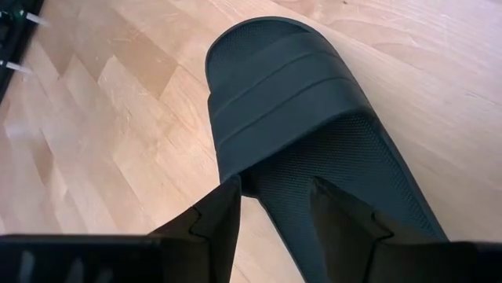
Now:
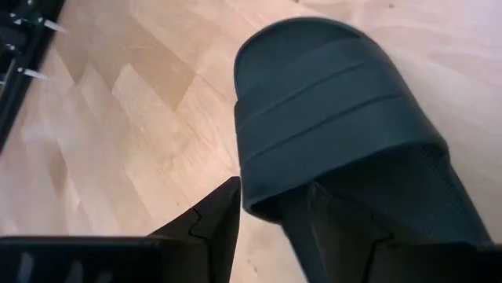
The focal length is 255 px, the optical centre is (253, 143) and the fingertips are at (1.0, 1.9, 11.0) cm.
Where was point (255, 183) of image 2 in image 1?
[229, 160]
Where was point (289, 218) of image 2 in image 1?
[263, 191]
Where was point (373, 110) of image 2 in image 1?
[316, 90]
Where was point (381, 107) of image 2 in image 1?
[322, 87]
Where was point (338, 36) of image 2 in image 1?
[291, 31]
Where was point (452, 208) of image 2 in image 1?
[392, 173]
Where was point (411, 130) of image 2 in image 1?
[344, 101]
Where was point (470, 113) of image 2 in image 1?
[403, 91]
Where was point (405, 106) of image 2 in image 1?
[340, 85]
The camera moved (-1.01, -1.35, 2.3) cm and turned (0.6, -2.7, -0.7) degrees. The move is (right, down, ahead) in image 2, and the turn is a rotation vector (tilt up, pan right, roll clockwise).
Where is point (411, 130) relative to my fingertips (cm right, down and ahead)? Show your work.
In image 1: (344, 101)
Lens distortion: small
Corrected for the turn = (344, 101) rotated by (-0.6, 2.7, 0.7) degrees = (358, 104)
Disparity in x = 358 - 411 = -53 px
Pixels from centre = 358 - 253 = 105 px
Depth = (focal length * move right - pixels from centre * move ahead) / disparity = (255 * (-1.01) - 105 * 2.3) / (-53) = (-257.55 - 241.5) / (-53) = -499.05 / (-53) = 9.4 cm
Right of the camera = (x - centre x) * depth / focal length = (411 - 253) * 9.4 / 255 = 5.8 cm
Down from the camera = (y - centre y) * depth / focal length = (130 - 143) * 9.4 / 255 = -0.5 cm
Offset = (right, down, depth) - fingertips = (5.8, -0.5, 9.4) - (1.0, 1.9, 11.0) = (4.8, -2.4, -1.6) cm
Between the fingers? no
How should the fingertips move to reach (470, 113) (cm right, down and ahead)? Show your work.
In image 1: (403, 91)
Lens distortion: small
Corrected for the turn = (403, 91) rotated by (-0.6, 2.7, 0.7) degrees = (420, 94)
Disparity in x = 420 - 470 = -50 px
Pixels from centre = 420 - 253 = 167 px
Depth = (focal length * move right - pixels from centre * move ahead) / disparity = (255 * (-1.01) - 167 * 2.3) / (-50) = (-257.55 - 384.1) / (-50) = -641.65 / (-50) = 12.8 cm
Right of the camera ≈ 11.1 cm
Down from the camera ≈ -1.5 cm
Offset = (right, down, depth) - fingertips = (11.1, -1.5, 12.8) - (1.0, 1.9, 11.0) = (10.1, -3.4, 1.8) cm
Between the fingers? no
